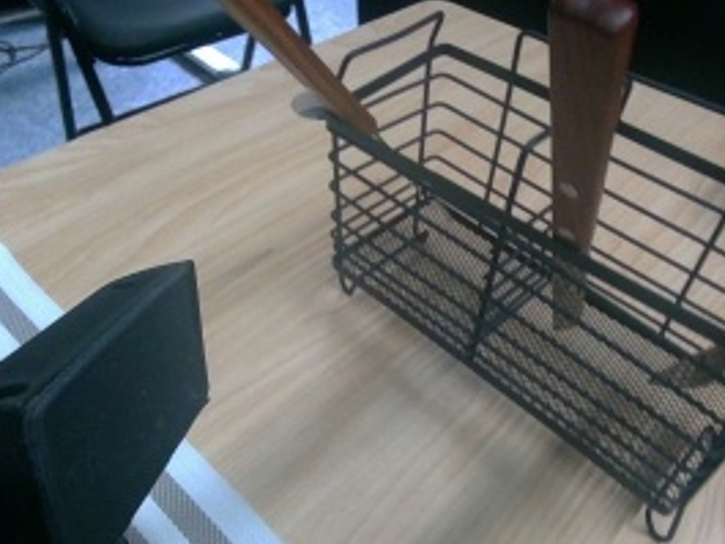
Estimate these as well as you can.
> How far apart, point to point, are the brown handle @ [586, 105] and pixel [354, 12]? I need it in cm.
214.5 cm.
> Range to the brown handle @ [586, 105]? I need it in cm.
12.7 cm.
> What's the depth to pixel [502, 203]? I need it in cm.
40.6 cm.
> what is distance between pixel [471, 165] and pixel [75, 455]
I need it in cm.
39.5 cm.
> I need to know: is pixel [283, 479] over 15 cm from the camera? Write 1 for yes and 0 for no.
1
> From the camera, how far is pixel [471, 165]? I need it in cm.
43.2 cm.
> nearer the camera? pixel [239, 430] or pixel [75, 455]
Pixel [75, 455].
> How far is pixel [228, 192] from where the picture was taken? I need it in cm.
41.2 cm.
